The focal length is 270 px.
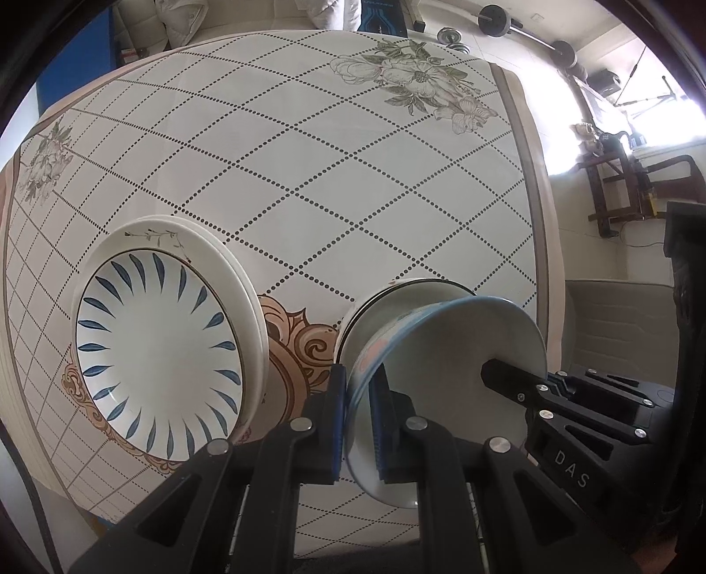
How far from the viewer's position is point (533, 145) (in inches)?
9.77

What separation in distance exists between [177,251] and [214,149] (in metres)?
0.108

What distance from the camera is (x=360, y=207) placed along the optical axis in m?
0.221

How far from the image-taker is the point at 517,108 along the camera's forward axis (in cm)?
24.2

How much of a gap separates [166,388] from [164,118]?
0.265 metres

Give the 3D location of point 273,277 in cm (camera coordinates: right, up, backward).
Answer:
(-6.6, 1.8, -21.3)

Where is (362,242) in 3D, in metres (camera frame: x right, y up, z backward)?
(0.007, 0.048, -0.223)

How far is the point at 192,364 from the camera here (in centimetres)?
18.5

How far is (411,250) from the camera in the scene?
231 mm

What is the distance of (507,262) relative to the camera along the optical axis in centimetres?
24.9

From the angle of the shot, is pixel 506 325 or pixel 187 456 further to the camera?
pixel 187 456

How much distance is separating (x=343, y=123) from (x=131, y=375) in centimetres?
30.3

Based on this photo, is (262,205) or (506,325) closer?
(506,325)

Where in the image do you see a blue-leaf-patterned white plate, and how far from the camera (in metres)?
(159, 349), 0.181 metres

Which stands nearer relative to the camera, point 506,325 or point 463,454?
point 463,454

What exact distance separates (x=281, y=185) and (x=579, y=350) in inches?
34.98

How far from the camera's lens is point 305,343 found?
0.222m

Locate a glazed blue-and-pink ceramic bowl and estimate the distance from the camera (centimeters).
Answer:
(446, 349), 15.9 centimeters

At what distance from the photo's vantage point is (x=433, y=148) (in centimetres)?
22.8
